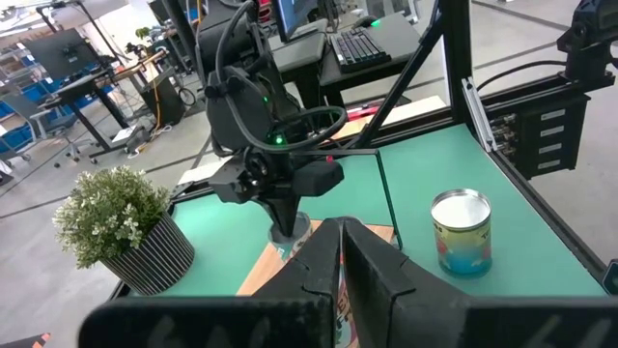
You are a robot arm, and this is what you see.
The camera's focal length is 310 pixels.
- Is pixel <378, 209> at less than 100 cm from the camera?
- Yes
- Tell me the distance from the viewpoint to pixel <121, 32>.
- That's 445.0 cm.
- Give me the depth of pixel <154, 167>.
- Depth: 338.4 cm.
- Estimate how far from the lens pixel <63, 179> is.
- The depth is 407.8 cm.
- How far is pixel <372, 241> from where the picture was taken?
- It's about 8.5 cm away.
